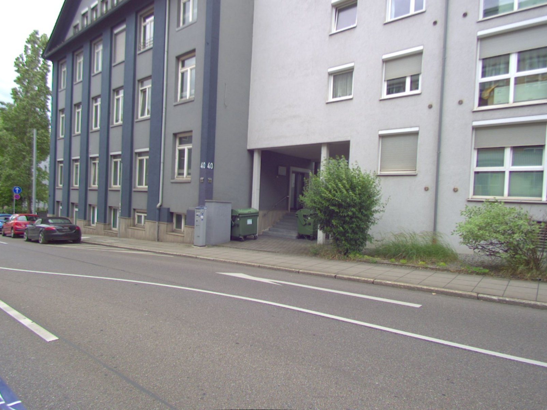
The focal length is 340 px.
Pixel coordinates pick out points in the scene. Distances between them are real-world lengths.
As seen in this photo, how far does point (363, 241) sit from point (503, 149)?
503 cm

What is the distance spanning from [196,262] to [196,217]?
363cm

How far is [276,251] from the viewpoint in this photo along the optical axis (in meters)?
12.7

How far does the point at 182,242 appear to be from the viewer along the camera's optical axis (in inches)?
618

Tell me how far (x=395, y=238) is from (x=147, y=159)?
521 inches

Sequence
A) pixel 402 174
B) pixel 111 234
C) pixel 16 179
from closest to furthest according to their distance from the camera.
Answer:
pixel 402 174, pixel 111 234, pixel 16 179

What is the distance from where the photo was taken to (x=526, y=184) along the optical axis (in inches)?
408

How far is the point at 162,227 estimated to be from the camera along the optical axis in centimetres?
1675

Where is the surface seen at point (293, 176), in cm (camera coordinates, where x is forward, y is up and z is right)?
(2118, 172, 124)

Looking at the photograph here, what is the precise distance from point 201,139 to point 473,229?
36.1 feet

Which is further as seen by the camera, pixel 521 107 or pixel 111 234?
pixel 111 234

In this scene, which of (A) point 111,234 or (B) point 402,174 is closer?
(B) point 402,174

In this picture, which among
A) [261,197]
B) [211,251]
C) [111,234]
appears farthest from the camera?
[111,234]

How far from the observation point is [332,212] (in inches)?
427

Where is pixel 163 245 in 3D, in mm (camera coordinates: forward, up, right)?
(15417, -1820, -5043)

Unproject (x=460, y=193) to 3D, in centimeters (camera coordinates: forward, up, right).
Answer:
(1118, 35, 594)

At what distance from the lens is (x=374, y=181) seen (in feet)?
37.4

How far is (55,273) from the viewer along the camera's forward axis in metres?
8.10

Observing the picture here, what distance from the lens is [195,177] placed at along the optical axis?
15.5 meters

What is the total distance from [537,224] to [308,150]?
422 inches

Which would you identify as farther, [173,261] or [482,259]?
[173,261]

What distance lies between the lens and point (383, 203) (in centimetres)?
1104

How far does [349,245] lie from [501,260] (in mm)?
4114
